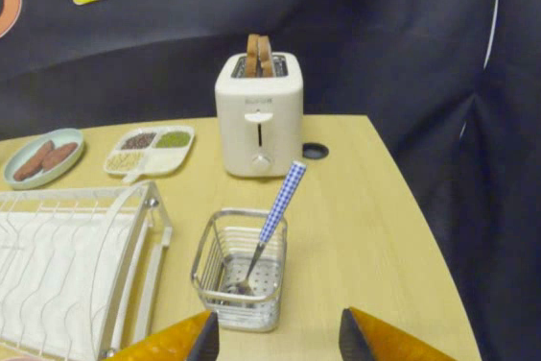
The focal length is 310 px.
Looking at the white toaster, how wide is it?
11.8 cm

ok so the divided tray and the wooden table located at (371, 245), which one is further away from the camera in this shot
The divided tray

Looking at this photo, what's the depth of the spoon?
28.7 cm

